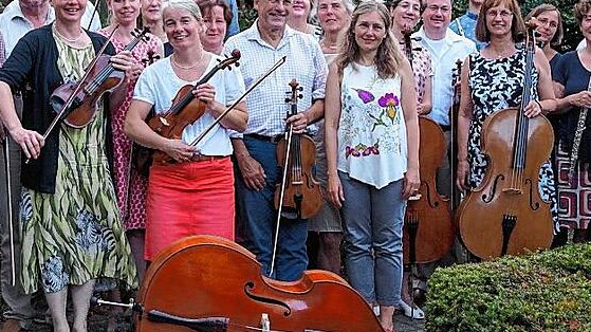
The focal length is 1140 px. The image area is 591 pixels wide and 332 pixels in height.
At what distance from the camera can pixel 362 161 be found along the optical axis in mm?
6067

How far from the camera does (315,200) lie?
599 centimetres

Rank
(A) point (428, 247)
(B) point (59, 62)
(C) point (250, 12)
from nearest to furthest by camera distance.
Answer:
1. (B) point (59, 62)
2. (A) point (428, 247)
3. (C) point (250, 12)

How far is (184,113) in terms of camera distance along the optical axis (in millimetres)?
5484

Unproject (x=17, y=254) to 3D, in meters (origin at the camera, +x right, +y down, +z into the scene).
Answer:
(-1.41, 0.45, 5.78)

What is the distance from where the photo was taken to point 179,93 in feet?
18.1

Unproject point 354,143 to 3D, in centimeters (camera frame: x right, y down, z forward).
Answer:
(31, -12, 608)

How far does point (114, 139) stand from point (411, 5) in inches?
88.1

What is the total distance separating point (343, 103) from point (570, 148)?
5.84ft

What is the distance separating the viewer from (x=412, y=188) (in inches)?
241

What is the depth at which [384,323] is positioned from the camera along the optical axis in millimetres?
6190

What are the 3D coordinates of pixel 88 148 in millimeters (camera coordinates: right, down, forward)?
(-1017, -86, 5594)

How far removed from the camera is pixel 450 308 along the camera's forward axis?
4.06 m

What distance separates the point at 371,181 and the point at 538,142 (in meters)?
1.05

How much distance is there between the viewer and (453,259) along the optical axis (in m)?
7.17

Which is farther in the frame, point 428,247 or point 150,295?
point 428,247

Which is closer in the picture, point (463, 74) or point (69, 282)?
point (69, 282)

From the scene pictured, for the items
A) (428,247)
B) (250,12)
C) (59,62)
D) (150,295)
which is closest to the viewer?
(150,295)

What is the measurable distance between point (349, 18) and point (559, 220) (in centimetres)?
188

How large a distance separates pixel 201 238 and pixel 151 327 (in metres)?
0.42

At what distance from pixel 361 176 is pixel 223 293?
1601 mm

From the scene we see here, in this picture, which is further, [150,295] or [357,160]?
[357,160]

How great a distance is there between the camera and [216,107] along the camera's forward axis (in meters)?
5.50
